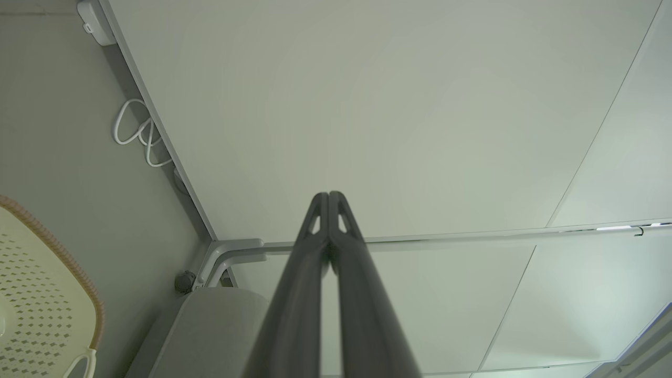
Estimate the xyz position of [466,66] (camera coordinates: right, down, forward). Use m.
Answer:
(0.307, -0.267, 0.593)

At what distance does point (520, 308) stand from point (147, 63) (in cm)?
160.2

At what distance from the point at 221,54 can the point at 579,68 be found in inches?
33.21

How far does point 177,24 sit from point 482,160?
2.742ft

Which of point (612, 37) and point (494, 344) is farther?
point (494, 344)

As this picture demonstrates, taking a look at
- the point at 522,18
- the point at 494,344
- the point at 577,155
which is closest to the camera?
the point at 522,18

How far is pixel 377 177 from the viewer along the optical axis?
769mm

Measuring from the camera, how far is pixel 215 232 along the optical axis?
90.2 centimetres

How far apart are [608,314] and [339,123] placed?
1.58 m

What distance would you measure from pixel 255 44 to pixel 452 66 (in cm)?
45.4

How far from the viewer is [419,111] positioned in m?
0.66

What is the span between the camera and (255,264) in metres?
1.01

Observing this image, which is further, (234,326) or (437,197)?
(437,197)

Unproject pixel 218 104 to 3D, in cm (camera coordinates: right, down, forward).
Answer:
(-29.4, -19.2, 64.2)

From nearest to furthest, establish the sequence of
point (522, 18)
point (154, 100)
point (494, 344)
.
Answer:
1. point (522, 18)
2. point (154, 100)
3. point (494, 344)

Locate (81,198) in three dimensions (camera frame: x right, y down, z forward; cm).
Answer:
(-53.4, 3.9, 51.7)

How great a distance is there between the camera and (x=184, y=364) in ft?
1.70

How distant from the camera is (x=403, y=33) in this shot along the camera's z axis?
55.7 cm

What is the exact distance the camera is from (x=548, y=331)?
3.979 ft

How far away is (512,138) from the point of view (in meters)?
0.69

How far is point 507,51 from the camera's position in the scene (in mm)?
572

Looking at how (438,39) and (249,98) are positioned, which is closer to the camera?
(438,39)

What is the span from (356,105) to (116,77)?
608 mm
